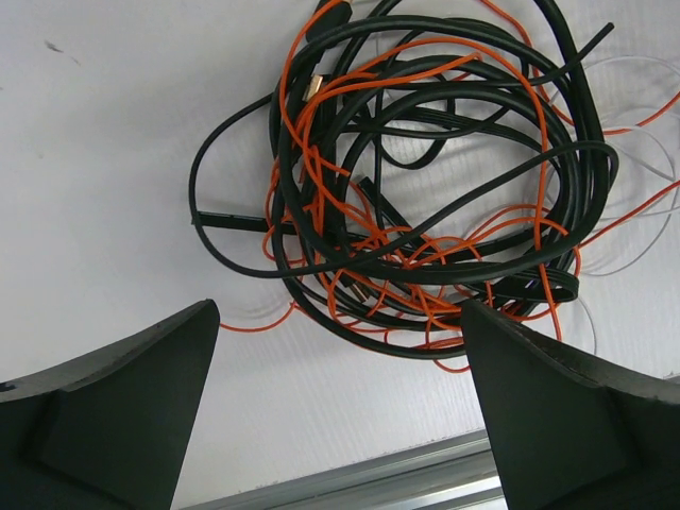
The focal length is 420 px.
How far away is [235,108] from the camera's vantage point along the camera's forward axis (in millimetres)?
199

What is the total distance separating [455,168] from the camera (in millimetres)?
210

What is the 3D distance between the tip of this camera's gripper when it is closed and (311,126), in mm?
81

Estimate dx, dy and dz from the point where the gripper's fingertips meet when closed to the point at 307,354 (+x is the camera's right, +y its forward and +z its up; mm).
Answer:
(-18, 91, -36)

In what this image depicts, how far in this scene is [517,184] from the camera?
21.3cm

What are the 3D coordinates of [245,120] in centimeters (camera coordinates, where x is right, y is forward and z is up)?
(-4.7, 20.1, 6.8)

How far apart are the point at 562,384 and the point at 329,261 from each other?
0.344 feet

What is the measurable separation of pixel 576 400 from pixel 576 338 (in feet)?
0.631

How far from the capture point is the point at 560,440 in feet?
0.272

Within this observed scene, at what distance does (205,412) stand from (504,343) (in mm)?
201

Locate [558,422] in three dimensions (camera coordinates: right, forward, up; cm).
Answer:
(4.3, 8.3, -3.2)

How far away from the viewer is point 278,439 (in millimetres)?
259

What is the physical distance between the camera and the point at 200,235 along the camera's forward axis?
207mm

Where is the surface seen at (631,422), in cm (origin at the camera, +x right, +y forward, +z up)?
(4.3, 6.2, -2.4)

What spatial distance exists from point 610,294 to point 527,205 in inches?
3.05

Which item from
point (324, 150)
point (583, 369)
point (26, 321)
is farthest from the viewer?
point (26, 321)

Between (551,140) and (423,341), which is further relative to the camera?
(423,341)

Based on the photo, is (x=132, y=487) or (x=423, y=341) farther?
(x=423, y=341)

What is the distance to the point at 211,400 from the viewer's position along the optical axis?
0.248m

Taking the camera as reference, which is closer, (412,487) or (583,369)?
(583,369)

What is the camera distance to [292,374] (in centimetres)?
24.4

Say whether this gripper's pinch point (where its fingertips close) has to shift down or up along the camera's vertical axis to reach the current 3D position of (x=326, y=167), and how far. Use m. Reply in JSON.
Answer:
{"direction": "up", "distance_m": 0.057}

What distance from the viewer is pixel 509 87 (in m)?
0.174

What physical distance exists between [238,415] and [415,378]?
11.0cm

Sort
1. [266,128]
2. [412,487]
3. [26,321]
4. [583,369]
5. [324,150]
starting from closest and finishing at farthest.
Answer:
1. [583,369]
2. [324,150]
3. [266,128]
4. [26,321]
5. [412,487]

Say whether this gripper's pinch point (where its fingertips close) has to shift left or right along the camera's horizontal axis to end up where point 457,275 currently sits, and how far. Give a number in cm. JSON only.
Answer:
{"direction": "right", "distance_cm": 4.8}

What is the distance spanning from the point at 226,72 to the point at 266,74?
0.060 feet
